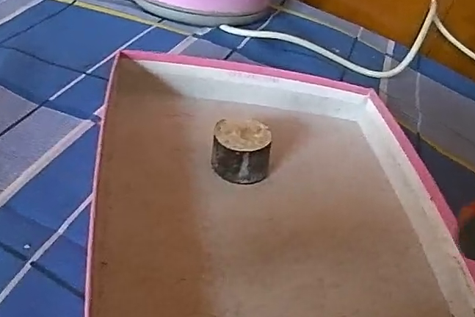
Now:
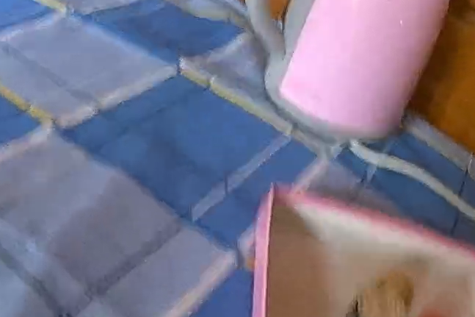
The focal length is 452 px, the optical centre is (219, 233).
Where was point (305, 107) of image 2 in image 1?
[168, 1]
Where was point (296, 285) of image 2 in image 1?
[154, 134]
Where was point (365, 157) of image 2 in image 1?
[236, 33]
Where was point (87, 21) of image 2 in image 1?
out of view
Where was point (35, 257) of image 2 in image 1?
out of view
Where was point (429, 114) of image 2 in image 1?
out of view
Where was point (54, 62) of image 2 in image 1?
out of view
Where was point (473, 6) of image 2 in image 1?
out of view
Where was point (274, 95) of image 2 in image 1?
out of view
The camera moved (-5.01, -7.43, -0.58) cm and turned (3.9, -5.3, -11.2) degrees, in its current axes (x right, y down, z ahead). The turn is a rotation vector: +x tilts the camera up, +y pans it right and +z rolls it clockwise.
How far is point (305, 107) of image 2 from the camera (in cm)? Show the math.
Same point in image 1: (168, 1)
Lens distortion: too large to triangulate
Depth by eye ≈ 38.7 cm
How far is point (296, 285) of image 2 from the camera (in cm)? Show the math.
Same point in image 1: (154, 134)
Lens distortion: small
Without the rotation = (154, 134) rotated by (-3.9, 5.3, 11.2) degrees = (214, 160)
Parallax in y = 160 - 285 = -125 px
Pixels from centre = 160 - 233 = -73 px
Depth = (focal length · move down - pixels from centre · move ahead) / parallax = (452 · (-7.43) - (-73) · (-0.58)) / (-125) = (-3358.36 - 42.34) / (-125) = -3400.7 / (-125) = 27.2 cm
